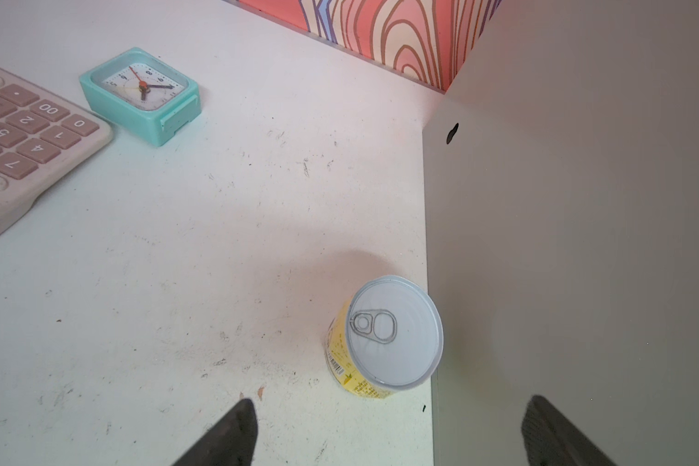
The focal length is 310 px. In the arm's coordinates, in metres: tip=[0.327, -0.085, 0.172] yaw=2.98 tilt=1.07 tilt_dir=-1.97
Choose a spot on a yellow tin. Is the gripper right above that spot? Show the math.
Yellow tin: at (388, 337)
Where the gripper would land: (296, 435)
Gap right in the picture ≈ 0.043 m
Gap up in the picture ≈ 0.054 m
Picture right, in the arm's axes = (cos(yaw), sin(yaw)) = (cos(2.98), sin(2.98)) = (-0.987, 0.161)
Picture up, in the arm's axes = (-sin(yaw), cos(yaw)) = (-0.161, -0.987)
Move = gap right × picture right + gap up × picture up = 0.043 × (-0.987, 0.161) + 0.054 × (-0.161, -0.987) = (-0.051, -0.046) m
New position = tip + move = (0.327, -0.085) + (-0.051, -0.046) = (0.276, -0.131) m
Length of the move = √((-0.051)² + (-0.046)²) = 0.069 m
Lined up (within 0.02 m)? 0.069 ≥ 0.02, so no
